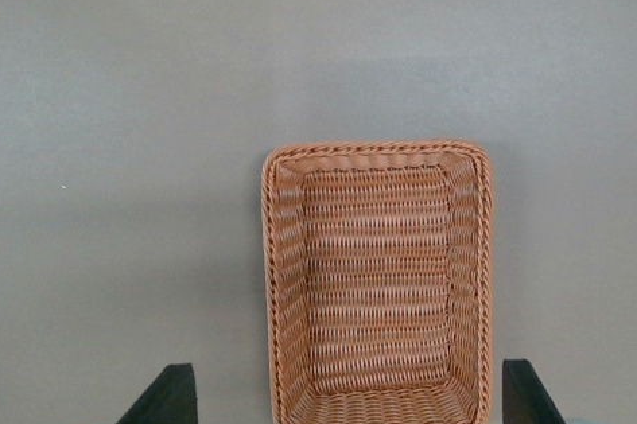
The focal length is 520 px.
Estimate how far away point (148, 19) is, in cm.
59.4
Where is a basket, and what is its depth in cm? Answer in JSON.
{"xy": [272, 287], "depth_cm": 57.0}
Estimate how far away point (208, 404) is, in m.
0.638
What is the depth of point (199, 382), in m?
0.635
